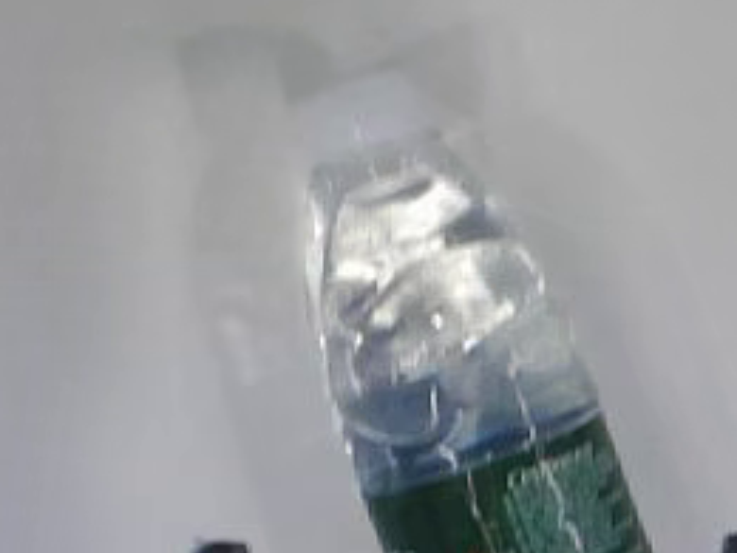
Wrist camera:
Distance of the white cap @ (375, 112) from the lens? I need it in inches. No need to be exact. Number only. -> 13
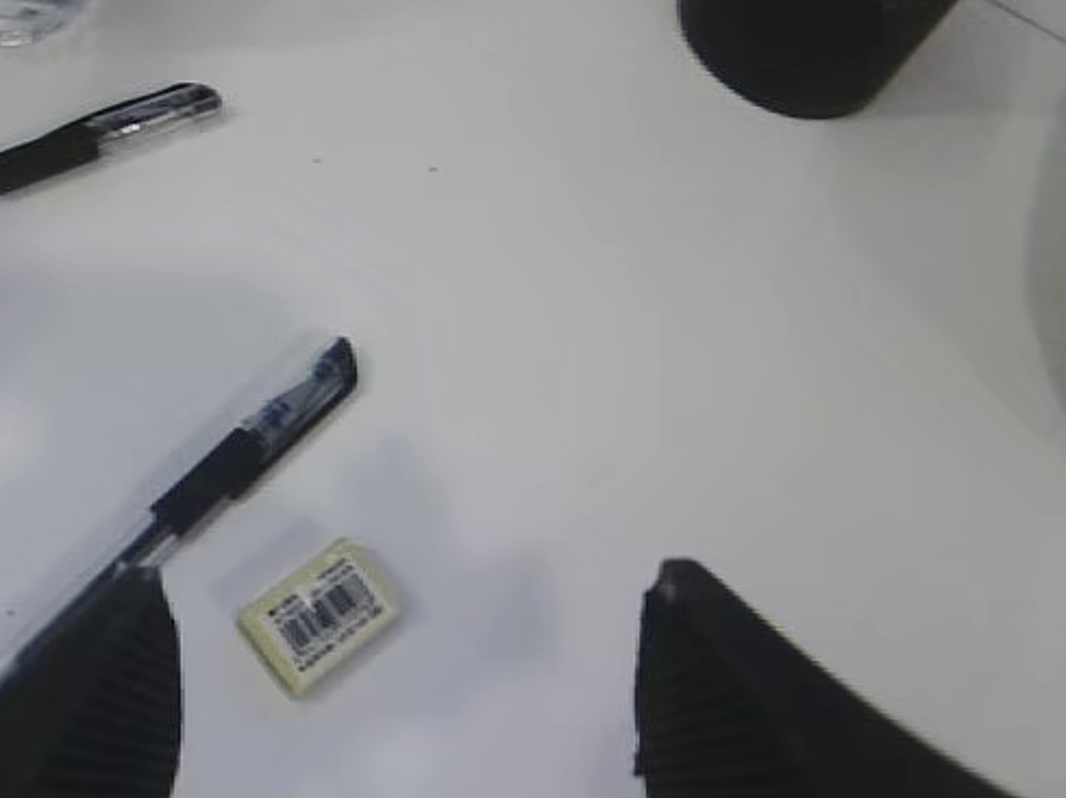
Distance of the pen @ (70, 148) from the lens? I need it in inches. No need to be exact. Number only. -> 11
